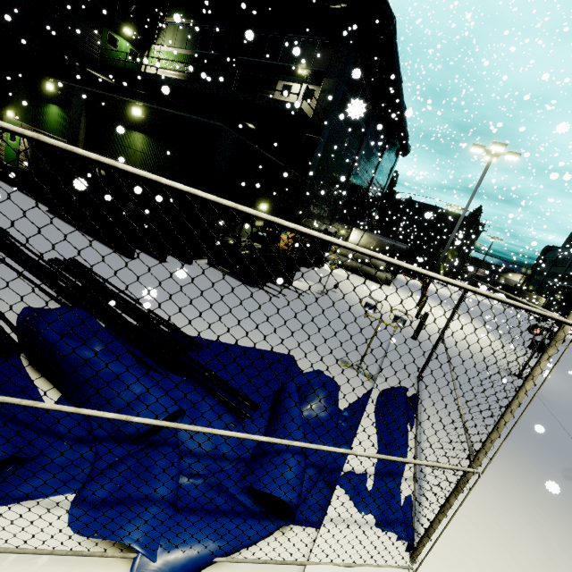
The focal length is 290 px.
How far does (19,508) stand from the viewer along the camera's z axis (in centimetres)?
254

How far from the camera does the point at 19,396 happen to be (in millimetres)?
3377

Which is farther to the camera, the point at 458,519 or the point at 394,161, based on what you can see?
the point at 394,161

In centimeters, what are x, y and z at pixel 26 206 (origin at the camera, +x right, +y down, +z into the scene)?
(-974, -297, 1073)

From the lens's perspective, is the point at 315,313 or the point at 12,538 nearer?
the point at 12,538

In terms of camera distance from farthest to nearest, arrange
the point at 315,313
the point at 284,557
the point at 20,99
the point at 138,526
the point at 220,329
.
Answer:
1. the point at 20,99
2. the point at 315,313
3. the point at 220,329
4. the point at 284,557
5. the point at 138,526

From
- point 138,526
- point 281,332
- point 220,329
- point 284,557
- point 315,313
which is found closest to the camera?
point 138,526

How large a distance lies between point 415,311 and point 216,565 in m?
16.4

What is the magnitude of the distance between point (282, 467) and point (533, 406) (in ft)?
31.5

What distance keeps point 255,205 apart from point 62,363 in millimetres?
11778

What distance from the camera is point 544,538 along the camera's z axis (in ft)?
13.4

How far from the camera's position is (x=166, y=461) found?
3115 millimetres

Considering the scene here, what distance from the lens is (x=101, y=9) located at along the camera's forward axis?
1858 cm

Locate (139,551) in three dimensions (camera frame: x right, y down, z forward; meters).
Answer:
(-1.21, 2.20, 2.37)

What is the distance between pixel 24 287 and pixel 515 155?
70.4 ft

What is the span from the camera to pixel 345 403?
579 cm

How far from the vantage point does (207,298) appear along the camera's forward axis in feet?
27.8

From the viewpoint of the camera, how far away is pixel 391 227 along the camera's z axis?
57000mm

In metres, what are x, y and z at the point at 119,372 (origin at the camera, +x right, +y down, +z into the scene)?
(-2.17, 1.12, 3.73)

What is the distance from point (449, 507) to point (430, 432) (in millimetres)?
3015

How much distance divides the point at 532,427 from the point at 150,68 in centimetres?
2908

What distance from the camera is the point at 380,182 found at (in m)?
34.9

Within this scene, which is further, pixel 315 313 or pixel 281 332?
pixel 315 313
